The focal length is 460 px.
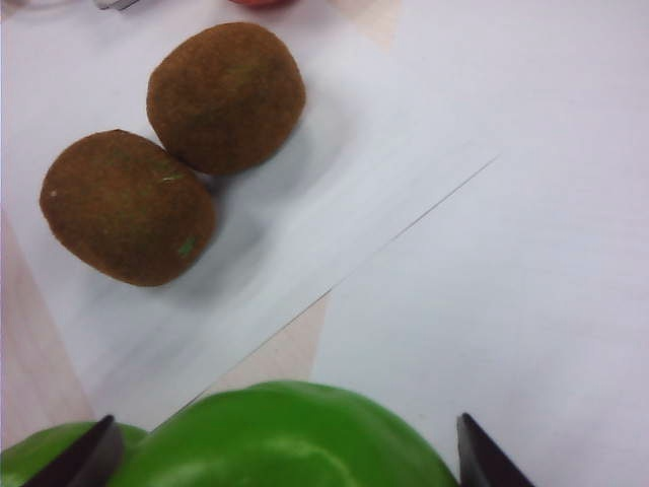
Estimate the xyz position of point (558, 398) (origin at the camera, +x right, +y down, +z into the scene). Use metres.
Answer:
(0.083, 0.057, 0.169)

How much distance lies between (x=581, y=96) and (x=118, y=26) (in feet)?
0.875

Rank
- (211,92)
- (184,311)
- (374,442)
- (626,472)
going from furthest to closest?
1. (184,311)
2. (211,92)
3. (626,472)
4. (374,442)

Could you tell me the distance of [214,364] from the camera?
201 millimetres

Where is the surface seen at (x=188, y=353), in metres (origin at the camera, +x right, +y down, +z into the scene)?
(-0.063, 0.050, 0.205)

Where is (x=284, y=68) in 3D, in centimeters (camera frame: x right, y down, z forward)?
(-2.0, -7.5, 20.1)

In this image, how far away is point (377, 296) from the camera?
19.6 centimetres

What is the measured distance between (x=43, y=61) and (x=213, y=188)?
6.43 inches

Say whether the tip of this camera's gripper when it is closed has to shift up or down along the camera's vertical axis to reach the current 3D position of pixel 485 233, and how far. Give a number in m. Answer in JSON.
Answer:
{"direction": "up", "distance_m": 0.041}

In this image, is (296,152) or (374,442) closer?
(374,442)

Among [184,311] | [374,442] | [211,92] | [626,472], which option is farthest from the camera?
[184,311]

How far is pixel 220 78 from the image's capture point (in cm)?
19.0

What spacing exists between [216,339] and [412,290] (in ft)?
0.291

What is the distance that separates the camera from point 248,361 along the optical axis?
0.198 metres

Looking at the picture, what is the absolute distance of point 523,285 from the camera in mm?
185

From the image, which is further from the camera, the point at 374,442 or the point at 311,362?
the point at 311,362

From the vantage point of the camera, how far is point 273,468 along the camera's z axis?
0.078m

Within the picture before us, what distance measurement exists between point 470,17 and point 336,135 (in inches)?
3.58

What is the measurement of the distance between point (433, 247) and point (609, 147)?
0.280ft

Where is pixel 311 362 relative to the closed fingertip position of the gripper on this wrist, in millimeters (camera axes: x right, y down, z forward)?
(1, 13, 97)

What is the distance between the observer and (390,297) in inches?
7.66

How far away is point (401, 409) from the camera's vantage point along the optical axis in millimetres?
179

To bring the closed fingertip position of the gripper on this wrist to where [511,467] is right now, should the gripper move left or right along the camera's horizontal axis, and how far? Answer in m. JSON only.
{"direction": "right", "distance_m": 0.041}

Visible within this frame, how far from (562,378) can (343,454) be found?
12.5 cm

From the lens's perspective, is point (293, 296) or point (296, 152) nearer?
point (293, 296)

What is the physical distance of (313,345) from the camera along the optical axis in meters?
0.195

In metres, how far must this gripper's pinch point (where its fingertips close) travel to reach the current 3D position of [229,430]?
0.016
